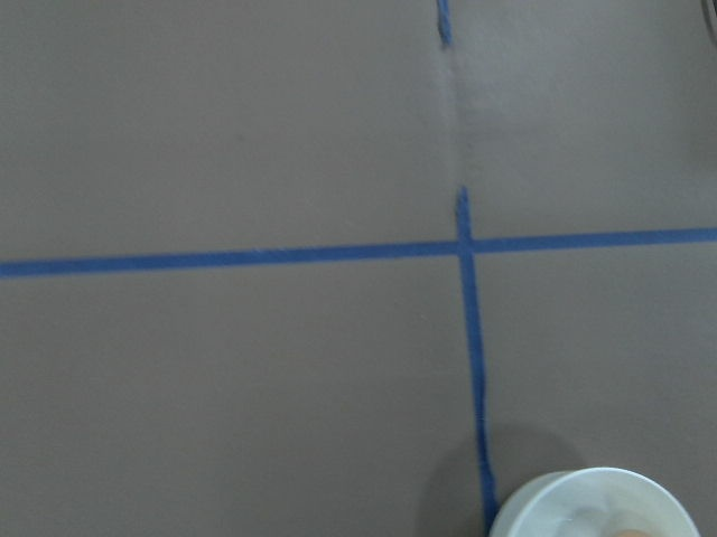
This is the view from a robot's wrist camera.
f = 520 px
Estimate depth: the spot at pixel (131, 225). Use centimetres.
31.6
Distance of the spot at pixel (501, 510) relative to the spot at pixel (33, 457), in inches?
10.7
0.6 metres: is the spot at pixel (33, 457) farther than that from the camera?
no
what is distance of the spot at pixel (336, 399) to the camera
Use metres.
0.316
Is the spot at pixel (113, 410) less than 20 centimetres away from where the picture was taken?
no
